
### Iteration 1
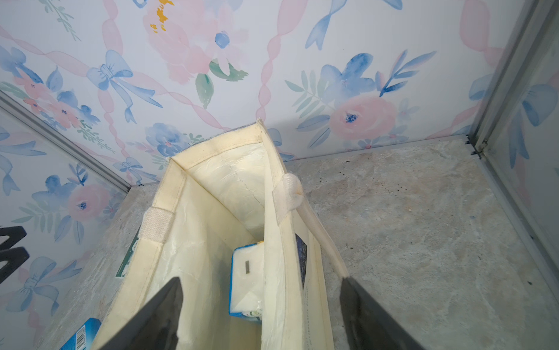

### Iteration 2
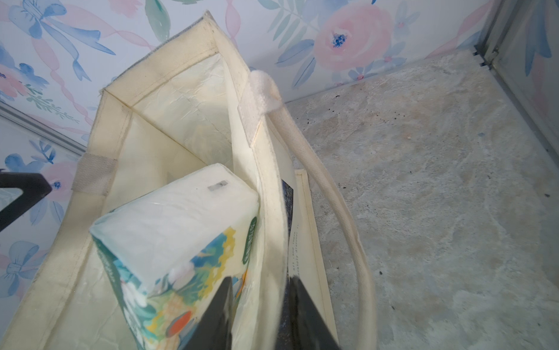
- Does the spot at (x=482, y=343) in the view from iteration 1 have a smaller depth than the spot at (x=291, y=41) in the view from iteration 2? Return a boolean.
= True
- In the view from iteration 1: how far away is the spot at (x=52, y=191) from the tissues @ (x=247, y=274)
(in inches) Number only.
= 32.3
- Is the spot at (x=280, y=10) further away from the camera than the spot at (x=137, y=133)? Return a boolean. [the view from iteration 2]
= True
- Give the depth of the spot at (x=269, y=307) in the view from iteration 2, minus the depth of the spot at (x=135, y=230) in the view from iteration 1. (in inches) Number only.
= -23.1
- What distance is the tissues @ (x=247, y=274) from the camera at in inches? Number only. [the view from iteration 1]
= 12.3
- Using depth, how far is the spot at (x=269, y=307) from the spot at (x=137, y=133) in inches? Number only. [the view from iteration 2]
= 9.8
